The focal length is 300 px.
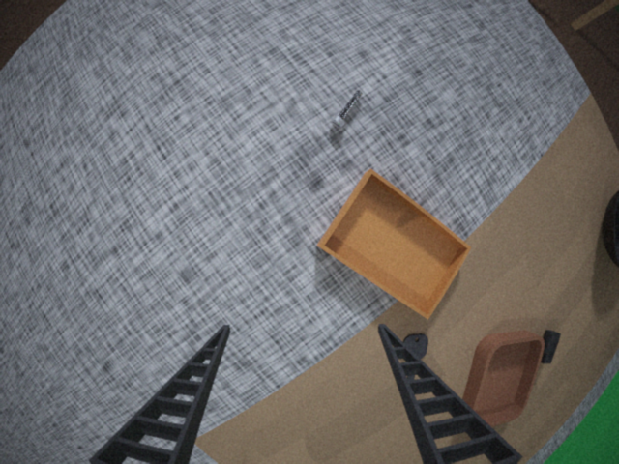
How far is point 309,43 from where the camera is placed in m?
0.203

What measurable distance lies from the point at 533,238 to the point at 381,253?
0.158 m

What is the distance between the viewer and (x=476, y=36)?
214mm

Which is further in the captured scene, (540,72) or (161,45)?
(540,72)

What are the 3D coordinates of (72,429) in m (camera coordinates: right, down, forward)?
(-0.251, 0.209, 0.190)

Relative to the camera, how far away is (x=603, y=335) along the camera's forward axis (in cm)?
23.6

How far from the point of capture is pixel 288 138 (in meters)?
0.203

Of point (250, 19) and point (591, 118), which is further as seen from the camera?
point (591, 118)

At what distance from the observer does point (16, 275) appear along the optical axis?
0.185 m

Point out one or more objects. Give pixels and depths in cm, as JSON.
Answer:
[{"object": "key", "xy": [417, 346], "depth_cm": 21.0}, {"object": "bolt", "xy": [345, 110], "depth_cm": 19.9}, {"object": "plug", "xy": [549, 345], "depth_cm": 20.9}, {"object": "tray", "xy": [396, 244], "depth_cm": 20.7}]

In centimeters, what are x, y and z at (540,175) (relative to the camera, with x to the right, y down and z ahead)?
(22.1, -5.4, 22.0)

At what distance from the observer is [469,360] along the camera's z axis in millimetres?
217

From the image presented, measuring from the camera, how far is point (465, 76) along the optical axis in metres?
0.213

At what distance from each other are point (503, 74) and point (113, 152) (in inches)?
14.01

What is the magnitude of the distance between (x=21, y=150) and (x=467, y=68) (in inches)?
16.96

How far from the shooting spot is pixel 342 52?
0.672 feet

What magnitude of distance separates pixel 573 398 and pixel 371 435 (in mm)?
297
